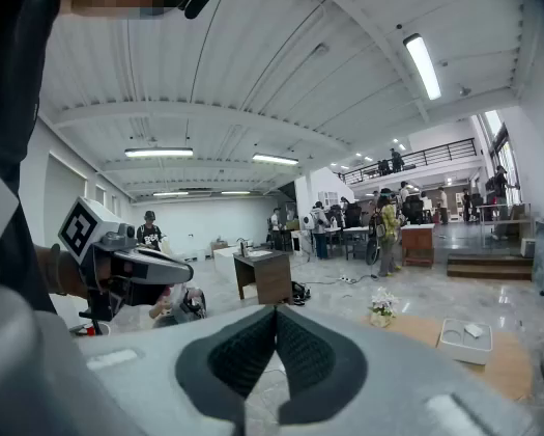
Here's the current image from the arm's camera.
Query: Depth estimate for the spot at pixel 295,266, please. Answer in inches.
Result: 149.8 inches
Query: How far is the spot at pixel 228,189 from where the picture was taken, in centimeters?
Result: 560.6 centimeters
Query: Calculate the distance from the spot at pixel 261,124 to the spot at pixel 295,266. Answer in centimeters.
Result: 318.7 centimeters
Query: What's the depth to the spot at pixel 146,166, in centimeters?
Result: 301.7 centimeters
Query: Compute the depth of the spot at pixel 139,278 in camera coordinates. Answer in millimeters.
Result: 158 millimeters
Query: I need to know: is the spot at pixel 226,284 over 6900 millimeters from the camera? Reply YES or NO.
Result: NO
